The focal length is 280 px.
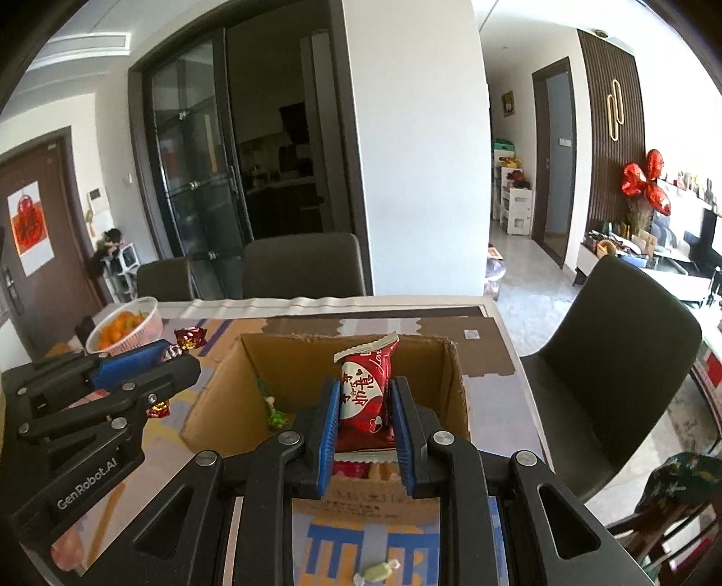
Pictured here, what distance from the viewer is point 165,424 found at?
1.155 ft

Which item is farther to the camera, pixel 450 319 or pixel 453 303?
pixel 453 303

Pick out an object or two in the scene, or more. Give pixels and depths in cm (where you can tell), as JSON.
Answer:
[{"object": "tabletop", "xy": [506, 406], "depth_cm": 34.2}, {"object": "green candy", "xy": [377, 573]}, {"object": "red snack packet", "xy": [367, 397], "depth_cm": 10.6}, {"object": "open cardboard box", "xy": [456, 388], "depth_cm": 22.2}]

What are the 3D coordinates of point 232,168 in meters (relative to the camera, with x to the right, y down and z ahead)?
(-0.750, -0.806, 1.298)

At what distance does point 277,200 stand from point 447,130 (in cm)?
267.8

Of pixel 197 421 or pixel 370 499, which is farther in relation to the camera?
pixel 197 421

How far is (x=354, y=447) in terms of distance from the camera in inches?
4.08

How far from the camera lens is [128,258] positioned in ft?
5.03

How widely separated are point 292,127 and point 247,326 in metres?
3.25

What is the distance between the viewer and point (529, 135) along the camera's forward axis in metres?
2.39

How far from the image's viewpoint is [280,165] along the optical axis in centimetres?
310.6

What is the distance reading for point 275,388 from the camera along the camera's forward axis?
33.2cm

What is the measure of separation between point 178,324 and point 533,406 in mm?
800

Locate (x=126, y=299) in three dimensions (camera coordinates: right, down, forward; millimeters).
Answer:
(-1857, -83, 1570)

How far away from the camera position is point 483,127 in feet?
3.11

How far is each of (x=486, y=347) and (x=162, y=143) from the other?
212.3 cm

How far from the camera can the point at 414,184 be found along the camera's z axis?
1.15m

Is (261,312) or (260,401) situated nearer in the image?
(260,401)
